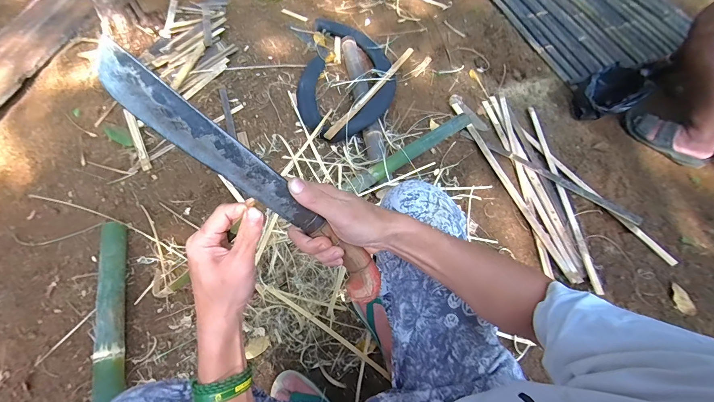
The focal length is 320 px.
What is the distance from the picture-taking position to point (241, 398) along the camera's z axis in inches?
12.57

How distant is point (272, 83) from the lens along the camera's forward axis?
1143 millimetres

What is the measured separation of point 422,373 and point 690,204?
115.6 centimetres

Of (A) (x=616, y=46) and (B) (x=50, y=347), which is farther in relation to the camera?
(A) (x=616, y=46)

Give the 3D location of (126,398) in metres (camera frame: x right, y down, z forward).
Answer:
(-0.271, 0.232, 0.377)

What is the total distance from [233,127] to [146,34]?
0.469 meters

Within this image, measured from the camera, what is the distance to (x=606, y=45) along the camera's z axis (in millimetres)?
1481

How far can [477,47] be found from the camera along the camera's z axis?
1.445 m

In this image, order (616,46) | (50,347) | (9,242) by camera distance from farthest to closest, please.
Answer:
(616,46), (9,242), (50,347)

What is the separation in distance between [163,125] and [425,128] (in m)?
0.993

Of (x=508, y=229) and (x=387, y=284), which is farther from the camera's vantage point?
(x=508, y=229)

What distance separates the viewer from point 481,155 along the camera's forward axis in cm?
111.1

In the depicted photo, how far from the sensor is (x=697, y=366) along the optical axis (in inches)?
8.19

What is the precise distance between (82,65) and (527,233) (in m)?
1.586

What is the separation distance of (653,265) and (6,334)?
1.713m

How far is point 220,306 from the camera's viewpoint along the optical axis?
30.8 centimetres

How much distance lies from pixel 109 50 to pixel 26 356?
0.913 meters

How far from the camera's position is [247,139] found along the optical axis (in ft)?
3.362

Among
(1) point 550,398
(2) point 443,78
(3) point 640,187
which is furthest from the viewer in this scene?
(2) point 443,78

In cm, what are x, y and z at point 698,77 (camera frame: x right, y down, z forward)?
(110.7, -39.9, 104.2)

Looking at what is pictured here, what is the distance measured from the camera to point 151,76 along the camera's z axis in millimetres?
250

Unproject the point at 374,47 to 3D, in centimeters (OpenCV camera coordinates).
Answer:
(7.2, -61.8, 129.8)

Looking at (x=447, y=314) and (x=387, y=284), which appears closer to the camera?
(x=447, y=314)
